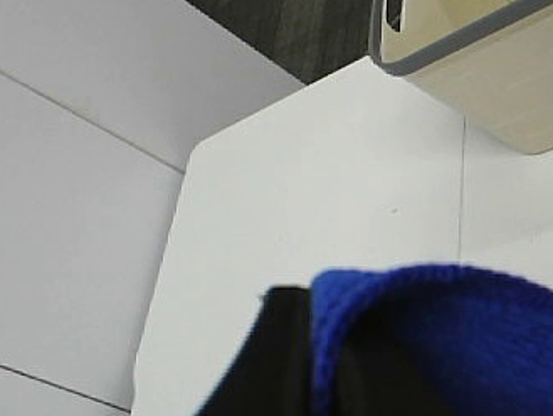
Operator: Please tell me the depth of the surface at (207, 256) as seen from the camera.
Robot: Approximately 1.26 metres
Operator: In terms of depth, which comes first from the camera: the surface at (172, 179) or the surface at (247, 391)?
Robot: The surface at (247, 391)
Operator: Tell me the depth offset from the surface at (466, 192) to the surface at (52, 209).
Robot: Approximately 0.35 metres
Operator: Which of the surface at (362, 312) or the surface at (64, 149) is the shorter distance from the camera?
Robot: The surface at (362, 312)
